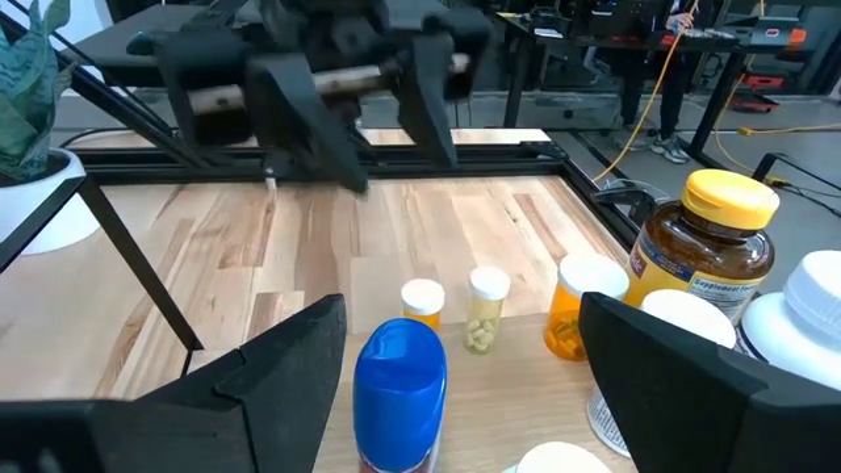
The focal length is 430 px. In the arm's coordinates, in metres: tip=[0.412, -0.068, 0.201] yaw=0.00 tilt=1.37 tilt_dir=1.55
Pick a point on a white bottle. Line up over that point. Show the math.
White bottle: at (790, 327)
Where the gripper would land: below the image
Error right in the image ≈ 0.164 m
Error up in the image ≈ 0.063 m
Image right, in the arm's axes = (cos(yaw), sin(yaw)) = (cos(0.00), sin(0.00)) = (1.000, 0.000)
Image up, in the arm's axes = (-sin(yaw), cos(yaw)) = (0.000, 1.000)
Move = error right × image right + error up × image up = 0.164 × (1.000, 0.000) + 0.063 × (0.000, 1.000) = (0.164, 0.063) m
Target = tip + move = (0.412, -0.068) + (0.164, 0.063) = (0.576, -0.005) m
Length of the move = √(0.164² + 0.063²) = 0.176 m
Lined up to begin with (within 0.02 m)? 0.176 ≥ 0.02, so no
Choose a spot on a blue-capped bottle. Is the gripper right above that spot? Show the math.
Blue-capped bottle: at (401, 363)
Where the gripper would land: below the image
Error right in the image ≈ -0.017 m
Error up in the image ≈ 0.043 m
Image right, in the arm's axes = (cos(yaw), sin(yaw)) = (cos(0.00), sin(0.00)) = (1.000, 0.000)
Image up, in the arm's axes = (-sin(yaw), cos(yaw)) = (0.000, 1.000)
Move = error right × image right + error up × image up = -0.017 × (1.000, 0.000) + 0.043 × (0.000, 1.000) = (-0.017, 0.043) m
Target = tip + move = (0.412, -0.068) + (-0.017, 0.043) = (0.395, -0.025) m
Length of the move = √((-0.017)² + 0.043²) = 0.046 m
Lined up (within 0.02 m)? 0.046 ≥ 0.02, so no
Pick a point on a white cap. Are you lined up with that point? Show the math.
White cap: at (812, 284)
Where the gripper would land: below the image
Error right in the image ≈ 0.163 m
Error up in the image ≈ 0.065 m
Image right, in the arm's axes = (cos(yaw), sin(yaw)) = (cos(0.00), sin(0.00)) = (1.000, 0.000)
Image up, in the arm's axes = (-sin(yaw), cos(yaw)) = (0.000, 1.000)
Move = error right × image right + error up × image up = 0.163 × (1.000, 0.000) + 0.065 × (0.000, 1.000) = (0.163, 0.065) m
Target = tip + move = (0.412, -0.068) + (0.163, 0.065) = (0.575, -0.003) m
Length of the move = √(0.163² + 0.065²) = 0.175 m
Lined up (within 0.02 m)? 0.175 ≥ 0.02, so no
